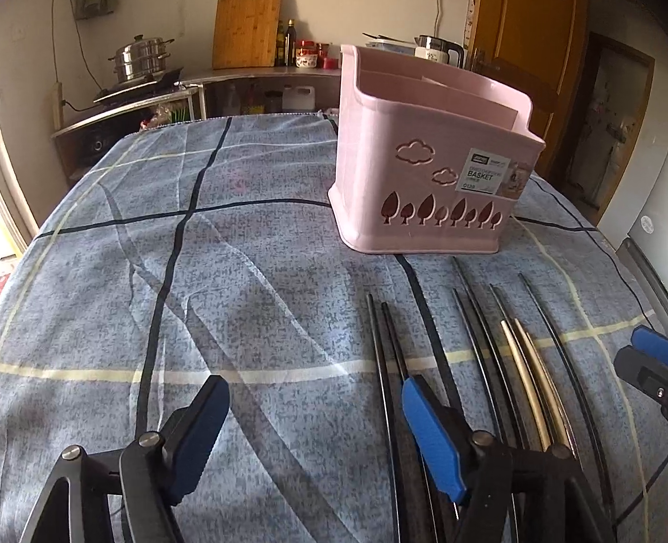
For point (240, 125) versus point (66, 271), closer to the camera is point (66, 271).
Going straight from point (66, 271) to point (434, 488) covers 0.30 m.
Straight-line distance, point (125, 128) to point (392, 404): 1.45 m.
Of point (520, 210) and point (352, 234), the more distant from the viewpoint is point (520, 210).
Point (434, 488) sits 0.10 m from the camera.
